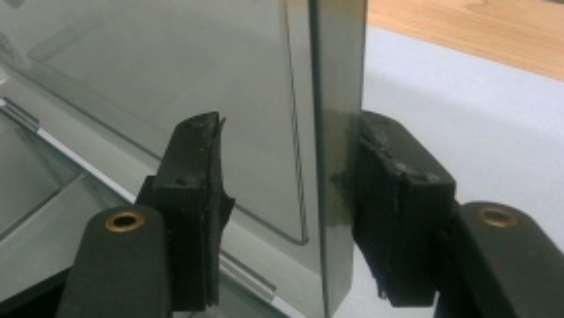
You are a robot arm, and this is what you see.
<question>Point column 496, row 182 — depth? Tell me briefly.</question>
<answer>About 18.7 cm.</answer>
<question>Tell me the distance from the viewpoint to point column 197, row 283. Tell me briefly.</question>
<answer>I'd estimate 7.8 cm.</answer>
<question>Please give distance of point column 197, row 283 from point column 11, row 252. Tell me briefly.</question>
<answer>Around 15.0 cm, point to point.</answer>
